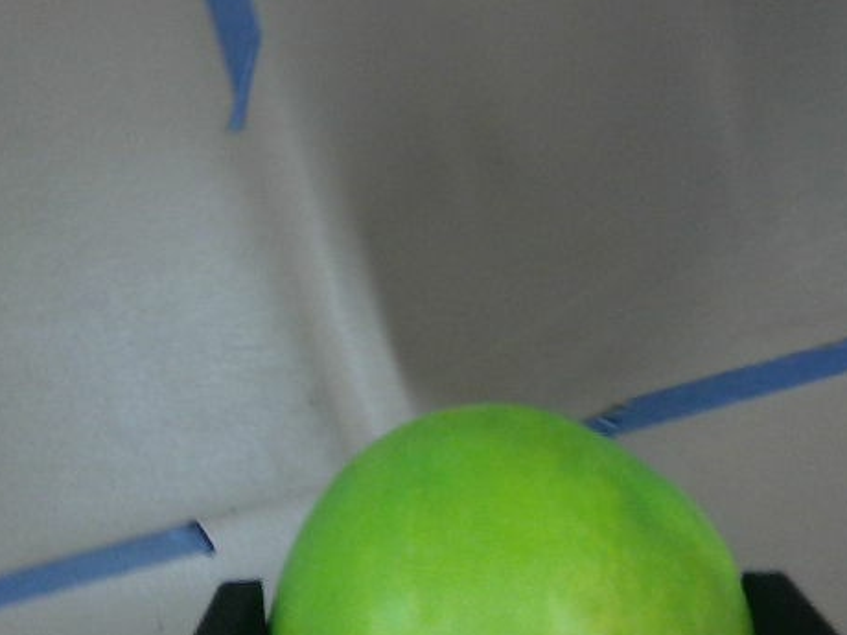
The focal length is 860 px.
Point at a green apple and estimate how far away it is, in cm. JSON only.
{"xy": [494, 575], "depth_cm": 13.6}
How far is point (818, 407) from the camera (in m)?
0.230
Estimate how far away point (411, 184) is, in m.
0.205
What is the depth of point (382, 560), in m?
0.141
